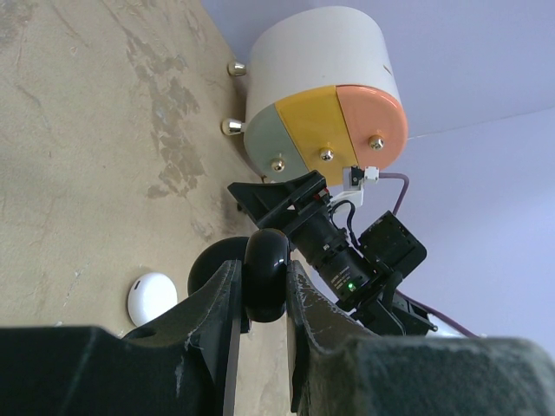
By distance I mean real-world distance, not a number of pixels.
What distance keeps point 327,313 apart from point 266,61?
471mm

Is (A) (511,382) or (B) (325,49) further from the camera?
(B) (325,49)

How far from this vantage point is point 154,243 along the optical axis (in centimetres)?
32.1

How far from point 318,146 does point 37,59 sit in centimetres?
34.7

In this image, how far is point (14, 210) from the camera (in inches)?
8.10

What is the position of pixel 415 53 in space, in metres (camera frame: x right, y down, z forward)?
(0.250, -0.295, 0.625)

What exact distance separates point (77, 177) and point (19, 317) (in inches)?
4.09

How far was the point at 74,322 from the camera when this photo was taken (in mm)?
231

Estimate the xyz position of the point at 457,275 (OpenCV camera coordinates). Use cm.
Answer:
(39.3, 14.4, 75.0)

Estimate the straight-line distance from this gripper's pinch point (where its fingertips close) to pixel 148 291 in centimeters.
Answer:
17.2

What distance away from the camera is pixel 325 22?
18.43 inches

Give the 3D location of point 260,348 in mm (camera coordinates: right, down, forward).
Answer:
(-32, 205, 500)

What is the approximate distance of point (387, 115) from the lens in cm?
44.7

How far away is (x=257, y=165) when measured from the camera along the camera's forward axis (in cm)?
54.3

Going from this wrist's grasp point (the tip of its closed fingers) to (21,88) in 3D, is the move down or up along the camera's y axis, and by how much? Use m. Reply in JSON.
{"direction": "up", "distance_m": 0.106}

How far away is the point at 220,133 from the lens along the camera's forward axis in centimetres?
48.9

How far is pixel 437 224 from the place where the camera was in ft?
2.625

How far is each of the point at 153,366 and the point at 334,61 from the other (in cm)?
44.8

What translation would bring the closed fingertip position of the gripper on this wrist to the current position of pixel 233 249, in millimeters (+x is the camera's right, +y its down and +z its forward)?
(-16, -6, 19)

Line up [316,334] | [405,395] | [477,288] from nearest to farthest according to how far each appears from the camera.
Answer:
1. [405,395]
2. [316,334]
3. [477,288]

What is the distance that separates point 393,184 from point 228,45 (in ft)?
1.729

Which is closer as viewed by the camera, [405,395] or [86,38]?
[405,395]

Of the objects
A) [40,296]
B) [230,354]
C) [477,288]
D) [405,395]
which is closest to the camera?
[405,395]

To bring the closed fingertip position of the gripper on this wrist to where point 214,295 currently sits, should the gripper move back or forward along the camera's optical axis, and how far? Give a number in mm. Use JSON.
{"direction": "back", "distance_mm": 47}

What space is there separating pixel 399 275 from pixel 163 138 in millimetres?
303

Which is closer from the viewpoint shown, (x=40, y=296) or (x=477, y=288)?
(x=40, y=296)

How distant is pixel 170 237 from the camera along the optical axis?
345 mm
